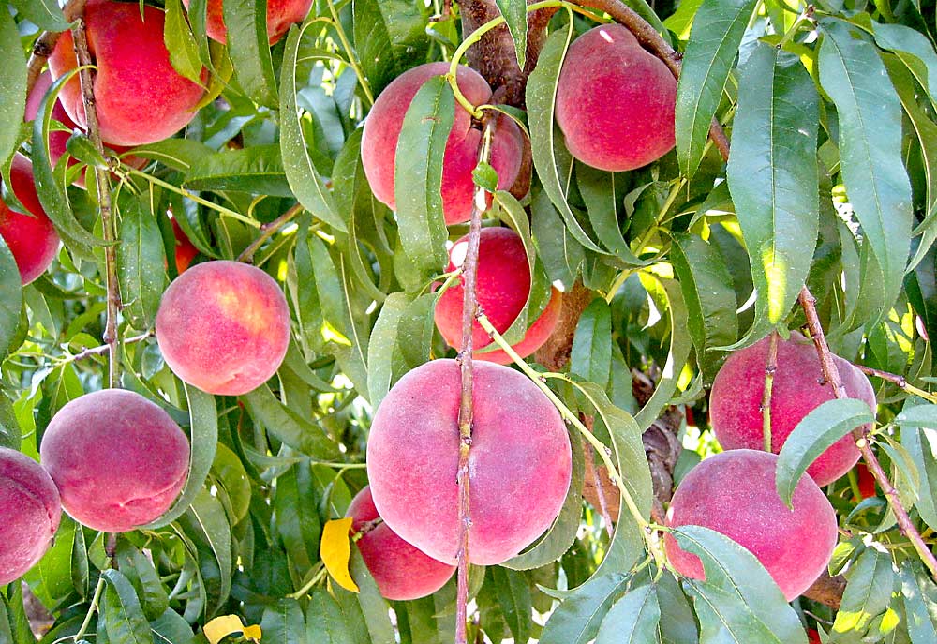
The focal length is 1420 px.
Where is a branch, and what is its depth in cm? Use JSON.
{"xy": [105, 208], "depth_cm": 70.4}
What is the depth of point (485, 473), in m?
0.542
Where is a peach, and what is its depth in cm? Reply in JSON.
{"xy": [495, 461], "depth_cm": 54.3}
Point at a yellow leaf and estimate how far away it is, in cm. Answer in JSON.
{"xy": [338, 551], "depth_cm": 71.3}
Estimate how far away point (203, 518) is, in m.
0.760
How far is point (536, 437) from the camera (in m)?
0.551
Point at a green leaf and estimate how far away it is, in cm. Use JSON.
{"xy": [870, 149], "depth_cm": 54.3}
